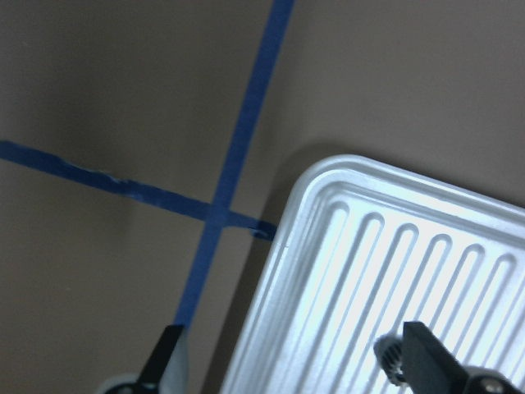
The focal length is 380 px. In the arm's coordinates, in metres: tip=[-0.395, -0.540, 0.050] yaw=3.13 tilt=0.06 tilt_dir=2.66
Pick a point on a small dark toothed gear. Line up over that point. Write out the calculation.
Small dark toothed gear: at (387, 346)
Going straight down, the gripper lands at: (281, 289)
Gap right in the image ≈ 0.060 m
Gap up in the image ≈ -0.037 m
Image right, in the arm's axes = (cos(yaw), sin(yaw)) = (cos(3.13), sin(3.13)) = (-1.000, 0.012)
Image up, in the arm's axes = (-sin(yaw), cos(yaw)) = (-0.012, -1.000)
Move = gap right * image right + gap up * image up = 0.060 * (-1.000, 0.012) + (-0.037) * (-0.012, -1.000) = (-0.060, 0.038) m
Goal = tip + move = (-0.395, -0.540) + (-0.060, 0.038) = (-0.455, -0.502) m
Length of the move = sqrt((-0.060)^2 + 0.038^2) = 0.071 m
Lined up before the move (within 0.02 m)? 0.071 >= 0.02, so no
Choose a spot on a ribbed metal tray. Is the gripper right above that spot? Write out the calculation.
Ribbed metal tray: at (381, 245)
Going straight down, the gripper lands at: (281, 289)
Gap right in the image ≈ 0.055 m
Gap up in the image ≈ 0.023 m
Image right, in the arm's axes = (cos(yaw), sin(yaw)) = (cos(3.13), sin(3.13)) = (-1.000, 0.012)
Image up, in the arm's axes = (-sin(yaw), cos(yaw)) = (-0.012, -1.000)
Move = gap right * image right + gap up * image up = 0.055 * (-1.000, 0.012) + 0.023 * (-0.012, -1.000) = (-0.055, -0.022) m
Goal = tip + move = (-0.395, -0.540) + (-0.055, -0.022) = (-0.450, -0.562) m
Length of the move = sqrt((-0.055)^2 + (-0.022)^2) = 0.059 m
Lined up (within 0.02 m)? 0.059 >= 0.02, so no
